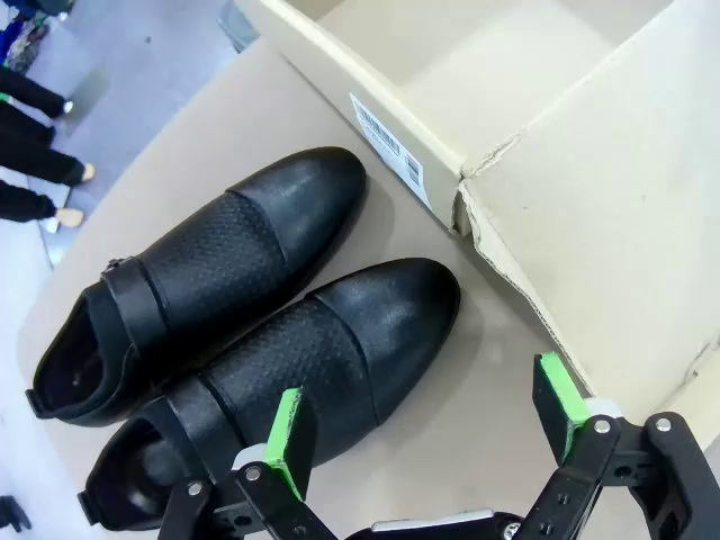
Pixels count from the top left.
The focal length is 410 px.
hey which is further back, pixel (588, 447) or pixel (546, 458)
pixel (546, 458)
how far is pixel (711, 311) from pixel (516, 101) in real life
approx. 19 centimeters
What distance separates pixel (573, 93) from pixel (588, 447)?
approx. 12 centimeters
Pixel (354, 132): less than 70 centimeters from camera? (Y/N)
Y
